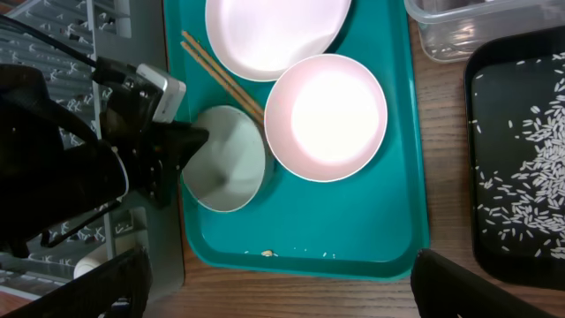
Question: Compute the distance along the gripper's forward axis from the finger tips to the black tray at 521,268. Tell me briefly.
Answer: 4.3 inches ahead.

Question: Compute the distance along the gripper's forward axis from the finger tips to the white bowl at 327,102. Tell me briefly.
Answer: 9.2 inches ahead.

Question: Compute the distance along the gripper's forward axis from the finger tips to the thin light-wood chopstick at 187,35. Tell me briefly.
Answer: 14.2 inches ahead.

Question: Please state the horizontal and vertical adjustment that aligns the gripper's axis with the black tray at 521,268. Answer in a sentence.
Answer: Move 8.0 inches right and 4.5 inches down.

